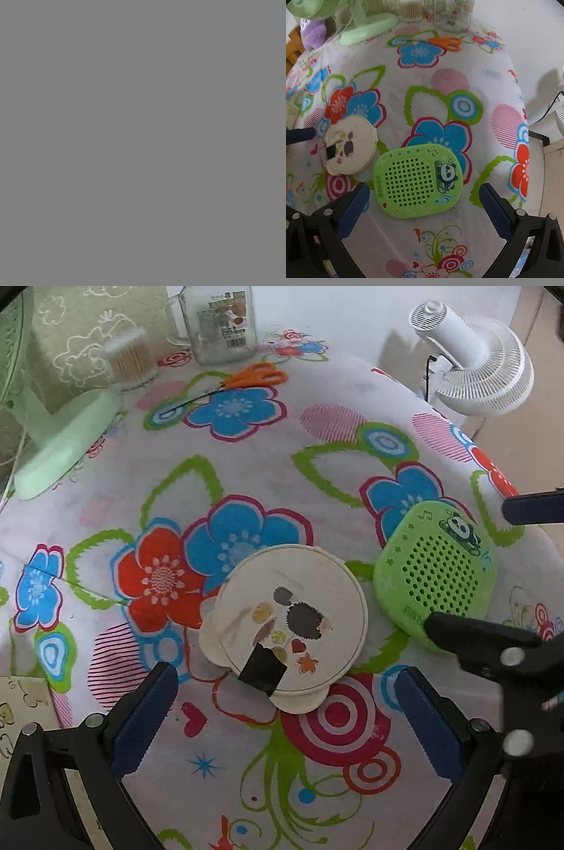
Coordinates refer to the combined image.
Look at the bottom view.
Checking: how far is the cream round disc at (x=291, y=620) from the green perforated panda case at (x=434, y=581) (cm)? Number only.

7.9

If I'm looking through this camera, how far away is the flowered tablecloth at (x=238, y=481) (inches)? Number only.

6.4

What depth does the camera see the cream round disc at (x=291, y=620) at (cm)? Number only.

12.1

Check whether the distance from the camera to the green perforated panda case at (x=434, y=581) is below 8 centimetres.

No.

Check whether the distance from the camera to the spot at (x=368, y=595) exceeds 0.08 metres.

Yes.

